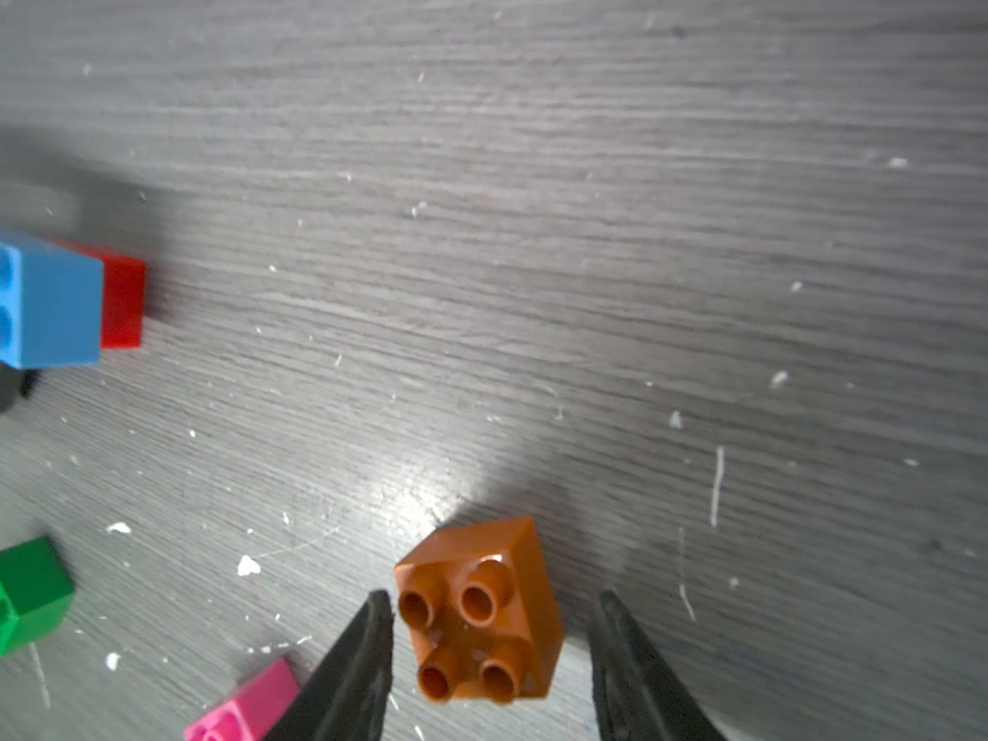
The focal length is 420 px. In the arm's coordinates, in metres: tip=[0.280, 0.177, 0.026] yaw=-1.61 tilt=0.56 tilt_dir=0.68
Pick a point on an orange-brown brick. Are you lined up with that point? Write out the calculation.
Orange-brown brick: pixel (482, 628)
Spot straight below the gripper: (504, 610)
Offset right in the picture ~ -0.004 m
Offset up in the picture ~ -0.002 m
Picture right, in the arm's axes = (cos(yaw), sin(yaw)) = (cos(-1.61), sin(-1.61)) = (-0.039, -0.999)
Picture up, in the arm's axes = (-sin(yaw), cos(yaw)) = (0.999, -0.039)
Move = offset right * picture right + offset up * picture up = -0.004 * (-0.039, -0.999) + (-0.002) * (0.999, -0.039) = (-0.002, 0.004) m
New position = tip + move = (0.280, 0.177) + (-0.002, 0.004) = (0.278, 0.181) m
Distance to move = sqrt((-0.002)**2 + 0.004**2) = 0.004 m
Lined up (within 0.02 m)? 0.004 < 0.02, so yes
